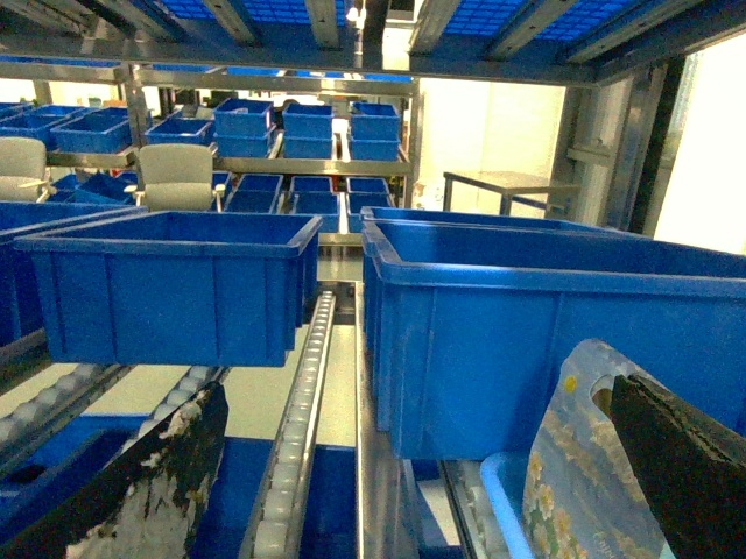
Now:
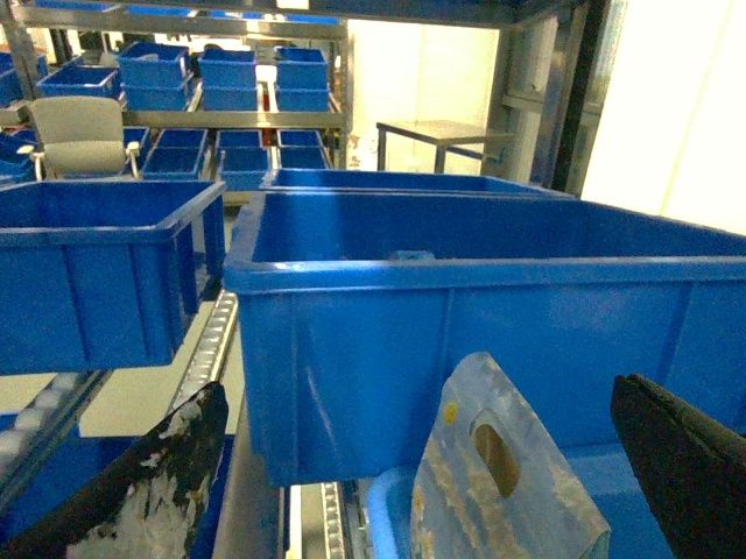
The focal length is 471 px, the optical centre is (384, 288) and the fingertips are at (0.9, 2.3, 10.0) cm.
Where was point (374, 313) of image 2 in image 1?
[498, 310]
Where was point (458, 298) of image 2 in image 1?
[567, 302]
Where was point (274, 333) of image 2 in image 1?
[416, 320]
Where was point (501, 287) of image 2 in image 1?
[604, 294]
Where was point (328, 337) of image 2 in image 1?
[459, 326]
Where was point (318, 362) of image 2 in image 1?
[449, 348]
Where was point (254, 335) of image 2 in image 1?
[400, 321]
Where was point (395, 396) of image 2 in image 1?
[508, 385]
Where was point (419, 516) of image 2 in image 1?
[535, 477]
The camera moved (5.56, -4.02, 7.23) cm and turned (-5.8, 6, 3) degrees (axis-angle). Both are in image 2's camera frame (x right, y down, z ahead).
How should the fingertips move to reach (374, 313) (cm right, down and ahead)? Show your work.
Match in image 1: (498, 310)
Lens distortion: small
With the camera's turn undone = (498, 310) rotated by (5.8, -6, -3) degrees = (447, 258)
Shift in x = 447 - 374 = 73 px
Pixels from centre = 447 - 384 = 63 px
Depth = (focal length * move right - pixels from centre * move ahead) / shift = (471 * 5.56 - 63 * 7.23) / 73 = (2618.76 - 455.49) / 73 = 2163.27 / 73 = 29.6 cm
Right of the camera = (x - centre x) * depth / focal length = (374 - 384) * 29.6 / 471 = -0.6 cm
Down from the camera = (y - centre y) * depth / focal length = (313 - 288) * 29.6 / 471 = 1.6 cm
From the fingertips = (right, down, depth) - fingertips = (-0.6, 1.6, 29.6) - (0.9, 2.3, 10.0) = (-1.5, -0.7, 19.6) cm
Is that point where the fingertips would close? no
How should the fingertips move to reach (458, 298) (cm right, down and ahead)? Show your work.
Match in image 1: (567, 302)
Lens distortion: small
With the camera's turn undone = (567, 302) rotated by (5.8, -6, -3) degrees = (512, 247)
Shift in x = 512 - 458 = 54 px
Pixels from centre = 512 - 384 = 128 px
Depth = (focal length * move right - pixels from centre * move ahead) / shift = (471 * 5.56 - 128 * 7.23) / 54 = (2618.76 - 925.44) / 54 = 1693.32 / 54 = 31.4 cm
Right of the camera = (x - centre x) * depth / focal length = (458 - 384) * 31.4 / 471 = 4.9 cm
Down from the camera = (y - centre y) * depth / focal length = (298 - 288) * 31.4 / 471 = 0.7 cm
From the fingertips = (right, down, depth) - fingertips = (4.9, 0.7, 31.4) - (0.9, 2.3, 10.0) = (4.0, -1.6, 21.4) cm
Is that point where the fingertips would close? no
